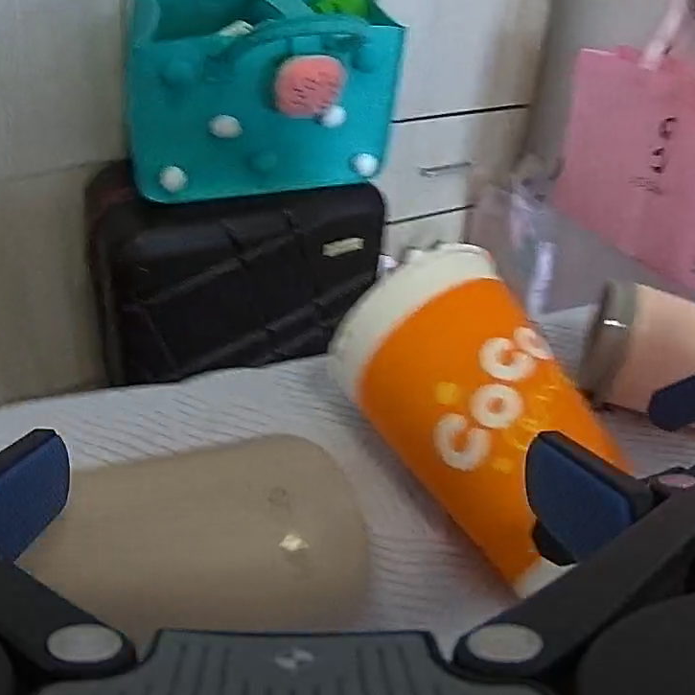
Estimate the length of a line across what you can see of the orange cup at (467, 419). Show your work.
Physical size ≈ 7.3 cm
Edge pixels: (408, 470), (550, 349)
Apparent size = √((550 - 408)² + (470 - 349)²) = 187 px
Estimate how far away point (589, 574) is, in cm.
7.0
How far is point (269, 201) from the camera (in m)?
0.81
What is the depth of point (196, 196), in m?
0.78
